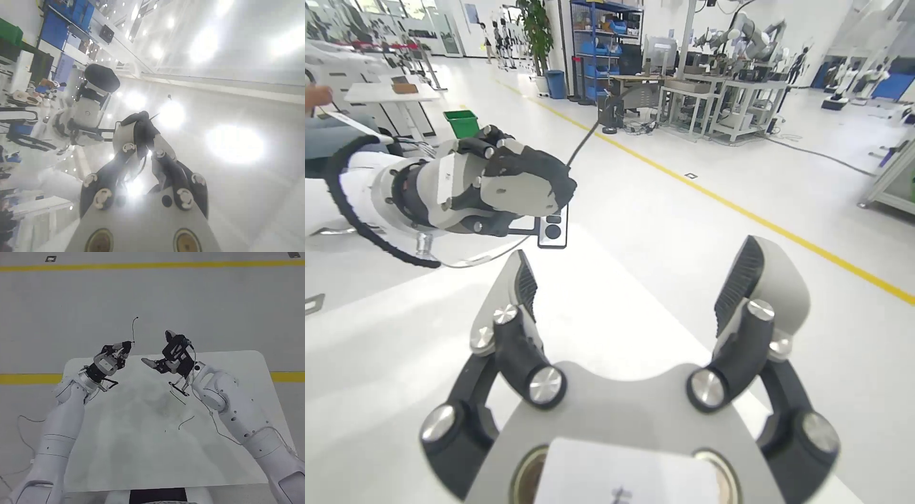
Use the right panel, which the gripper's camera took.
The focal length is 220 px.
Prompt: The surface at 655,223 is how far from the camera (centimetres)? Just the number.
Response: 182.8

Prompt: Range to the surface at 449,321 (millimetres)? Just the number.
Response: 398

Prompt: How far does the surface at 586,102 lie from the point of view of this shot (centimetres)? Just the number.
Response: 474.3

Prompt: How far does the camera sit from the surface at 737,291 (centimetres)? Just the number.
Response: 8.1

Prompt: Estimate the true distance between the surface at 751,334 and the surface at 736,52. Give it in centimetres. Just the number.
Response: 421.6

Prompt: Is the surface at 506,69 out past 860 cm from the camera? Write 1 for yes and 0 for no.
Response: 0

